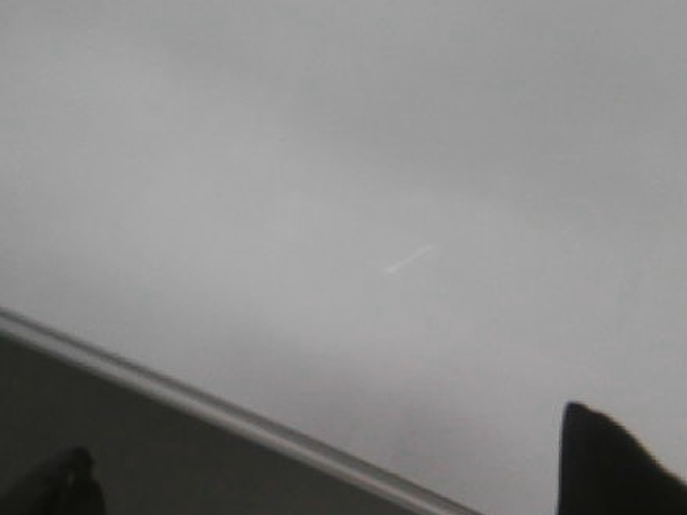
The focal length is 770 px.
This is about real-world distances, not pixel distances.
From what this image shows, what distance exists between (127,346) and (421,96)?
22.2 centimetres

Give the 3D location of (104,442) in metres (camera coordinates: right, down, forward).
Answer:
(-0.338, 0.261, 1.073)

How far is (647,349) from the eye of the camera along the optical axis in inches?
12.13

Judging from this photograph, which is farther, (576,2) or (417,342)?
(417,342)

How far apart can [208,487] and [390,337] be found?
78.5 cm

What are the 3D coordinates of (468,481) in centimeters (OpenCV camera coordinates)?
(6.2, 11.0, 37.8)

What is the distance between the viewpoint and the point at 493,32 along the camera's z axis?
0.887 ft

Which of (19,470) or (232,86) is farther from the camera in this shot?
(19,470)

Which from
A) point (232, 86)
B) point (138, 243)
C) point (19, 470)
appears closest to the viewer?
point (232, 86)

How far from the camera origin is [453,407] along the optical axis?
35.8 cm

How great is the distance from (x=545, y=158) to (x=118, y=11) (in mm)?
180

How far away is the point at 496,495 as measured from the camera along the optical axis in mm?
376

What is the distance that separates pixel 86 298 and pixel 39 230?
43 millimetres

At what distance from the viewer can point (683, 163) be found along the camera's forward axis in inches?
10.63

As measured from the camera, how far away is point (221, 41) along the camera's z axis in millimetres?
309

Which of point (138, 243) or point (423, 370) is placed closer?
point (423, 370)

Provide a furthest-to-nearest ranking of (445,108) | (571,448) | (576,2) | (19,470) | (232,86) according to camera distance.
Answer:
(19,470), (232,86), (445,108), (576,2), (571,448)

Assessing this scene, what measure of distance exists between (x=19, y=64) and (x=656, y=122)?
267 millimetres

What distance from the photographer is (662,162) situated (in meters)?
0.272

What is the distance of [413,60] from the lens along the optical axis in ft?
0.933

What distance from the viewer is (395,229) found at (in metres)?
0.321

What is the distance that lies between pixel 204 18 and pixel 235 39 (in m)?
0.015

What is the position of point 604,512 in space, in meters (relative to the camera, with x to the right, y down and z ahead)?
(0.033, 0.033, 0.099)
